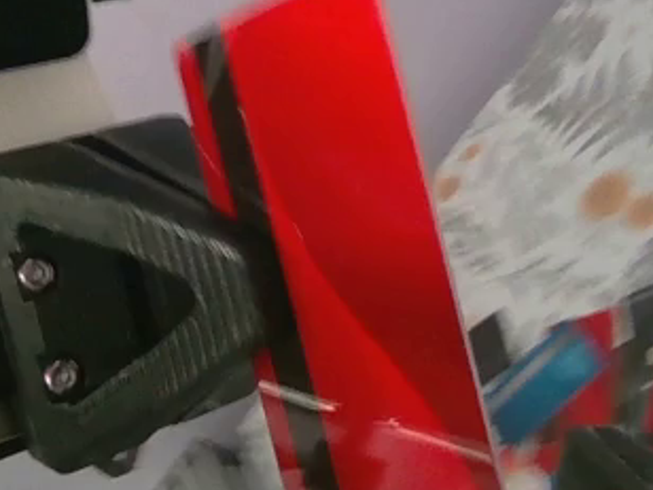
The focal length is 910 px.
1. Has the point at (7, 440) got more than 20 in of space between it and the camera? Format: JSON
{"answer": false}
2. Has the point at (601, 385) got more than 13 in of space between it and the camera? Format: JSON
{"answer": true}
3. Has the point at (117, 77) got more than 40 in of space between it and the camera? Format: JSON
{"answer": false}
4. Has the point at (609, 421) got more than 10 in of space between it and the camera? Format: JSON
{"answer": true}
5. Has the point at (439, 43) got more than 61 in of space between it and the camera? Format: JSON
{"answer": false}
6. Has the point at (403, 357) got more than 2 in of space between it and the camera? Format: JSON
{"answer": true}
